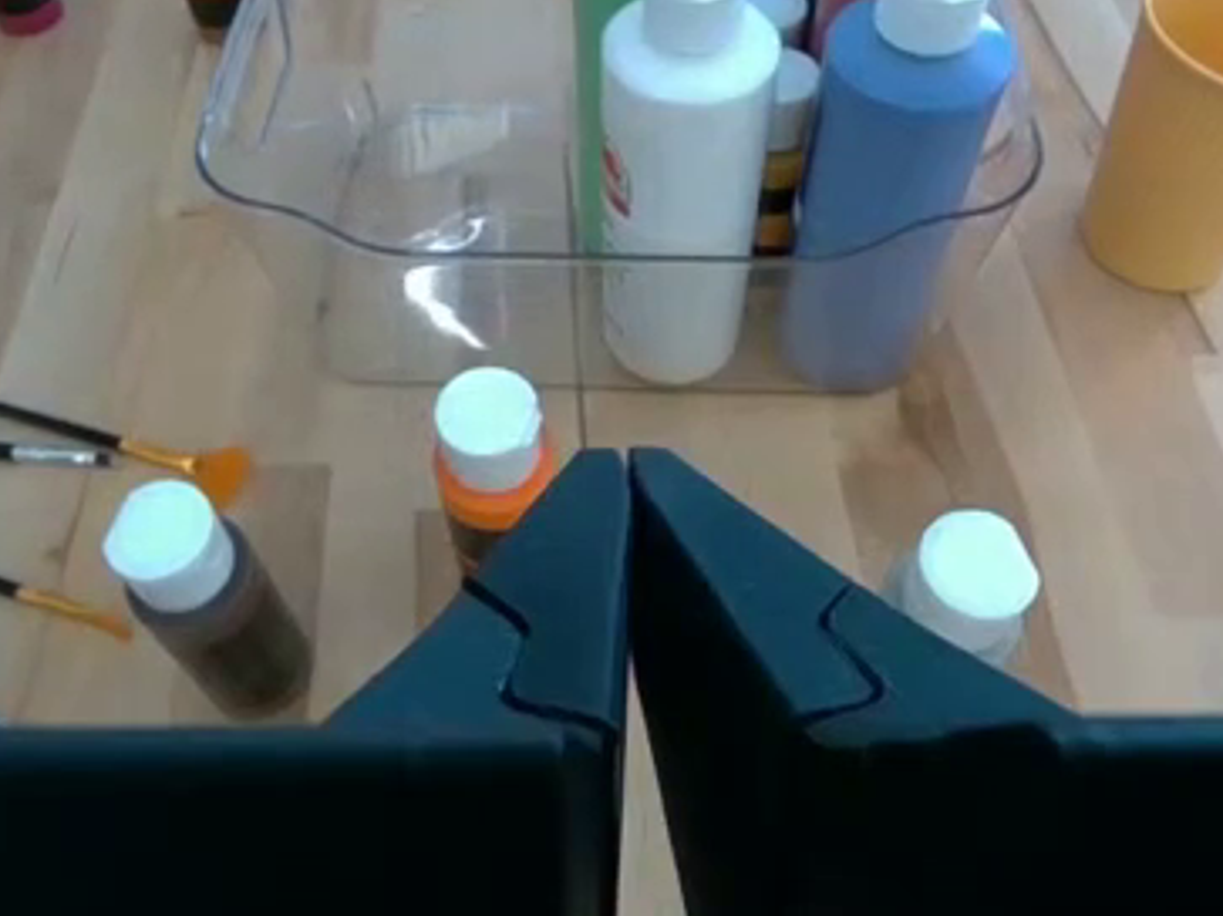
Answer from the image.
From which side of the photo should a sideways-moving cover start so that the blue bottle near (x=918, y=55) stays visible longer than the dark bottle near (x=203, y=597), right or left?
Left.
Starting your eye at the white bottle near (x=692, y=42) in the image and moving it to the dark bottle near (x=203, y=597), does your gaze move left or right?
Left.
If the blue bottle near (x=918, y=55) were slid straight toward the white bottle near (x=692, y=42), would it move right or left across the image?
Left.
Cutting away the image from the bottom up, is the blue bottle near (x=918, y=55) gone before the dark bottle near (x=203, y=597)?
No.
